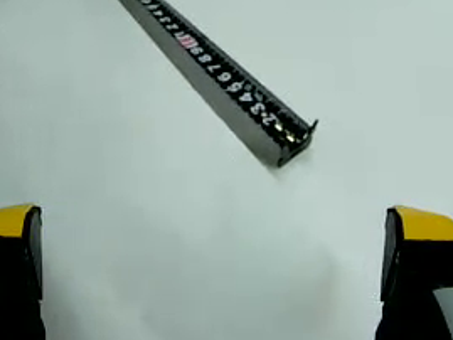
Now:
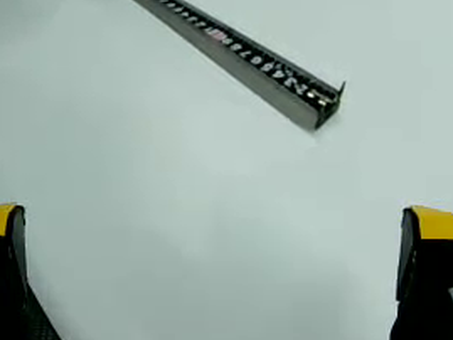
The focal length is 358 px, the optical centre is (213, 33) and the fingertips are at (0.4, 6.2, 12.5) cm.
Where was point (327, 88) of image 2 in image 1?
[298, 121]
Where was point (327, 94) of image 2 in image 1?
[296, 129]
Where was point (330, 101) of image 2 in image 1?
[299, 139]
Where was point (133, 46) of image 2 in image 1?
[98, 44]
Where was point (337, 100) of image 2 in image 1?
[307, 137]
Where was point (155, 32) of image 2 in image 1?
[127, 29]
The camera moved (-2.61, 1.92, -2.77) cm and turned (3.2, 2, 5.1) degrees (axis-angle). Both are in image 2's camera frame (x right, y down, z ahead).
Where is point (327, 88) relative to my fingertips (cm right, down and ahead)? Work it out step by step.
Same point in image 1: (298, 121)
Lens distortion: small
Without the rotation = (298, 121) rotated by (-3.2, -2, -5.1) degrees = (294, 134)
Disparity in y = 134 - 88 = 46 px
Pixels from centre = 134 - 33 = 101 px
Depth = (focal length * move down - pixels from centre * move ahead) / disparity = (358 * 1.92 - 101 * (-2.77)) / 46 = (687.36 - (-279.77)) / 46 = 967.13 / 46 = 21.0 cm
Right of the camera: about 7.0 cm
Down from the camera: about 3.3 cm
From the fingertips = (right, down, depth) - fingertips = (7.0, 3.3, 21.0) - (0.4, 6.2, 12.5) = (6.6, -2.9, 8.5) cm
Would closing now pinch that exact spot? no
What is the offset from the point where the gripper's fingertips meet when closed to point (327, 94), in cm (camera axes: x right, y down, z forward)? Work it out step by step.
Same point in image 1: (296, 129)
Lens distortion: small
Without the rotation = (296, 129) rotated by (-3.2, -2, -5.1) degrees = (293, 143)
Disparity in y = 143 - 94 = 49 px
Pixels from centre = 143 - 33 = 110 px
Depth = (focal length * move down - pixels from centre * move ahead) / disparity = (358 * 1.92 - 110 * (-2.77)) / 49 = (687.36 - (-304.7)) / 49 = 992.06 / 49 = 20.2 cm
Right of the camera: about 6.7 cm
Down from the camera: about 3.6 cm
From the fingertips = (right, down, depth) - fingertips = (6.7, 3.6, 20.2) - (0.4, 6.2, 12.5) = (6.3, -2.6, 7.7) cm
Would closing now pinch that exact spot? no
